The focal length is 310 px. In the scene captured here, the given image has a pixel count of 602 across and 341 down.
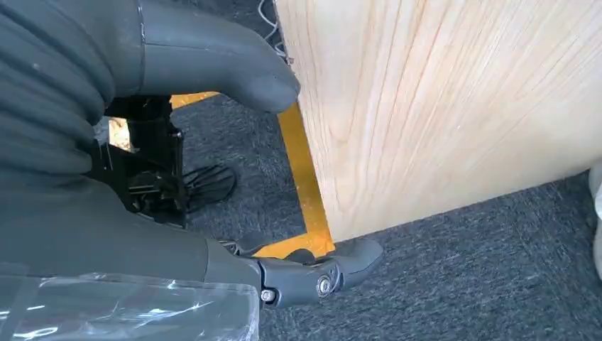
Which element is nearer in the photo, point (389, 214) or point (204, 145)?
point (389, 214)

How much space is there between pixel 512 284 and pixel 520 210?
178 mm

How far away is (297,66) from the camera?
17.1 cm

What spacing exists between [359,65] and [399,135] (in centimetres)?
12.4

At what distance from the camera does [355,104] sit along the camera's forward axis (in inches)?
8.64

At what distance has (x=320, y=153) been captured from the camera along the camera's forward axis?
0.915 ft

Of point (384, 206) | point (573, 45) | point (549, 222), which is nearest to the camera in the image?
point (573, 45)

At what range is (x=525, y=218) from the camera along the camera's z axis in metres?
0.73

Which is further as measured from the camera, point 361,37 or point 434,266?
point 434,266

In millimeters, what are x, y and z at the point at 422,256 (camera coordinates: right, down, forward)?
(282, 195, 716)

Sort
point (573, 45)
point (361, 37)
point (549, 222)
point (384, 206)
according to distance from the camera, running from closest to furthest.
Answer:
point (361, 37) → point (573, 45) → point (384, 206) → point (549, 222)

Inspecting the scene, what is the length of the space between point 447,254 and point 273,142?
53.3 cm

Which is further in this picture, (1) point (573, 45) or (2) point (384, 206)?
(2) point (384, 206)

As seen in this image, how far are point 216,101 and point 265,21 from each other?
35.2 centimetres

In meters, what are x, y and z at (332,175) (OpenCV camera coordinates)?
(0.034, 0.003, 0.339)

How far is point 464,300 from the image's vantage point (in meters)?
0.67

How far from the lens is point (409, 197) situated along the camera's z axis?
0.53 m

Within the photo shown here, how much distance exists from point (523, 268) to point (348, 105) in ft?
2.34

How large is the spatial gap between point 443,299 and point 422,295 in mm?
45

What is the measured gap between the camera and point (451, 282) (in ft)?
2.26

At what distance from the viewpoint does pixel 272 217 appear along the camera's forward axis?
80.0cm

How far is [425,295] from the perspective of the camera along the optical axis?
2.245ft

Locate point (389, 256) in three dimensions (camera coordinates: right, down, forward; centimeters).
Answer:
(20.7, 19.8, 72.3)
